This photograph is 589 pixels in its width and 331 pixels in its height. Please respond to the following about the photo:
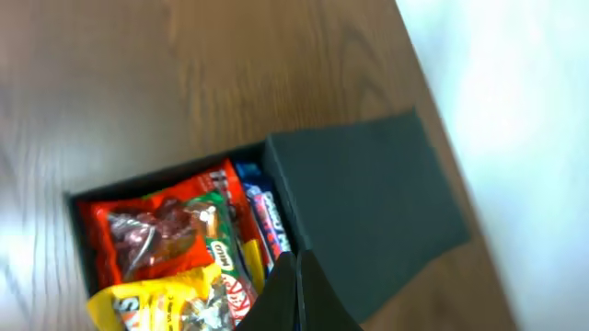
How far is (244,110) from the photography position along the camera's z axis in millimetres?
382

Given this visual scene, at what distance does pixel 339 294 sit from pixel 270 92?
0.844 ft

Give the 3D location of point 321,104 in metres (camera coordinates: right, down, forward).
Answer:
(0.041, -0.081, 0.407)

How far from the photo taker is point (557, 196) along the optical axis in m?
0.34

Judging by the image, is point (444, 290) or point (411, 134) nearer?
point (444, 290)

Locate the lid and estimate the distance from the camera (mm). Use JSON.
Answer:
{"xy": [369, 202], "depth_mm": 366}

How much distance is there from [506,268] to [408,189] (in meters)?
0.18

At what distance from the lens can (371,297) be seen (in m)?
0.31

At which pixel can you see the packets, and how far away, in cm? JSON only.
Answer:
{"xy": [175, 240], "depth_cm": 27.3}

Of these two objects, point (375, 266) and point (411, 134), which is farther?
point (411, 134)

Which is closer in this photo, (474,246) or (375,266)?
(375,266)

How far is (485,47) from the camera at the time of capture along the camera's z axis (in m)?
0.38

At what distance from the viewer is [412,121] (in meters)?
0.43

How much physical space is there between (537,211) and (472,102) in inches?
6.30

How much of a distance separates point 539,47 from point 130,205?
0.47 meters

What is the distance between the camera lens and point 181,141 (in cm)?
35.8

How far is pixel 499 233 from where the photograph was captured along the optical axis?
410 millimetres

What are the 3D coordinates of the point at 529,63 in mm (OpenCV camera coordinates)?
(276, -116, 342)

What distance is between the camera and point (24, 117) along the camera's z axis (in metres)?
0.33
